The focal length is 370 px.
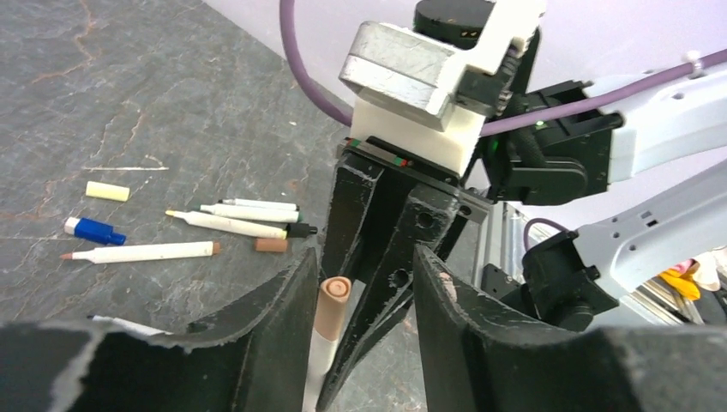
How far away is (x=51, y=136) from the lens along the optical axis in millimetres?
331

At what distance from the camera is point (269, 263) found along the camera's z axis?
0.361m

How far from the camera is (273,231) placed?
375 millimetres

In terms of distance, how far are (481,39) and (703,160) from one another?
63.9cm

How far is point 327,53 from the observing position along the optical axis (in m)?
0.646

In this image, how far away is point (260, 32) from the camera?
65.3 centimetres

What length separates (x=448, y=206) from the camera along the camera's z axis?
6.27 inches

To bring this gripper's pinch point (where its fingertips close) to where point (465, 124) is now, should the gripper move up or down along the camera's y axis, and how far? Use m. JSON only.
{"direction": "up", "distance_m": 0.054}

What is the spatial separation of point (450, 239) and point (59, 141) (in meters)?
0.360

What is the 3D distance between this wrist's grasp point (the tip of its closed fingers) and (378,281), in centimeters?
3.4

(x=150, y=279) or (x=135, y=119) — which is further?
(x=135, y=119)

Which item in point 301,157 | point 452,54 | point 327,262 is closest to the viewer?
point 452,54

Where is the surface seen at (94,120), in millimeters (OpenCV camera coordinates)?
(-273, -86, 365)

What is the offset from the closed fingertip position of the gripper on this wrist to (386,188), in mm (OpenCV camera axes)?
(10, -27, 28)

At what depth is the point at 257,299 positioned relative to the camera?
92 millimetres

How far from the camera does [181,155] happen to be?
39.1 cm

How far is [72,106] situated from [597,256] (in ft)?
1.749

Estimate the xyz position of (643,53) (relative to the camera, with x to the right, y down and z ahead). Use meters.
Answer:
(0.383, -0.214, 0.513)

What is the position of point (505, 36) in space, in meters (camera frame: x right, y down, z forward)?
(0.047, -0.059, 0.127)

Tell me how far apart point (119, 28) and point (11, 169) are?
269 millimetres

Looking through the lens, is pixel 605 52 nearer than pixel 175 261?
No

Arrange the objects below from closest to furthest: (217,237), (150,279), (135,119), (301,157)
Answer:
1. (150,279)
2. (217,237)
3. (135,119)
4. (301,157)

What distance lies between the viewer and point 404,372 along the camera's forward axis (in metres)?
0.359

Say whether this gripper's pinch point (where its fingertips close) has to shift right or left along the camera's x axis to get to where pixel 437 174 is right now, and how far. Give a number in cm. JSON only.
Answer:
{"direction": "right", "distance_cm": 3.4}

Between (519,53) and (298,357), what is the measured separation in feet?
0.409

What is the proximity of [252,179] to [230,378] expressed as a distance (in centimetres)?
38.9
